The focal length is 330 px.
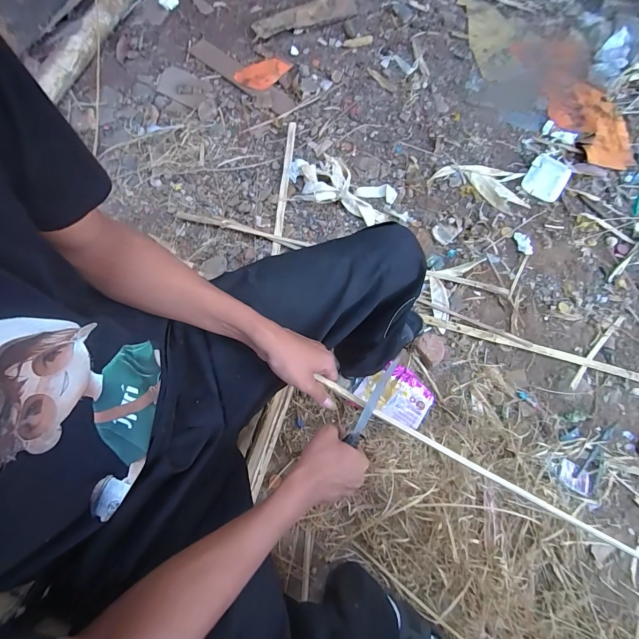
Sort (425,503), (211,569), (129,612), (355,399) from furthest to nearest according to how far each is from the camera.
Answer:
(425,503) → (355,399) → (211,569) → (129,612)

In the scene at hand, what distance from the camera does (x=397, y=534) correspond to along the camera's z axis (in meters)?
0.718

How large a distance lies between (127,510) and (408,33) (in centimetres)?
176.2

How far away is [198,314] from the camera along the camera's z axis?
0.387 meters

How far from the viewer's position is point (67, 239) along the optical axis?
1.006 ft

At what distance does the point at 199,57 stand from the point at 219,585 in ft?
5.174

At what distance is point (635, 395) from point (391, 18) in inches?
63.17

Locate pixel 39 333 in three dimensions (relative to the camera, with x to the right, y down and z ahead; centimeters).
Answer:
(-19.2, 0.9, 22.7)

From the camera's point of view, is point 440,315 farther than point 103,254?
Yes

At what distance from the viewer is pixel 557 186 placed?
3.604ft

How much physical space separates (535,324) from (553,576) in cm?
59.8

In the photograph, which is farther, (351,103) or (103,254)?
(351,103)

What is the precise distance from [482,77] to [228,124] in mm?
992

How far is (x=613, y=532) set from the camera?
2.559 feet

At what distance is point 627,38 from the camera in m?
1.240

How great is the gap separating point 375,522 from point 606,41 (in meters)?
1.841

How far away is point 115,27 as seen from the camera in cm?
126.3

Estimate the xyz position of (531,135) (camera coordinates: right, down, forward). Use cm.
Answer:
(74.8, -65.0, 117.0)

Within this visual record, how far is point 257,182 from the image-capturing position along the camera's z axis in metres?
1.067

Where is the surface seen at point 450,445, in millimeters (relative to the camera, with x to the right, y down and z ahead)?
(318, 304, 802)

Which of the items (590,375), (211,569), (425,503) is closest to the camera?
(211,569)

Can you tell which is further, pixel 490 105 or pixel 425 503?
pixel 490 105

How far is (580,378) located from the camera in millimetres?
886
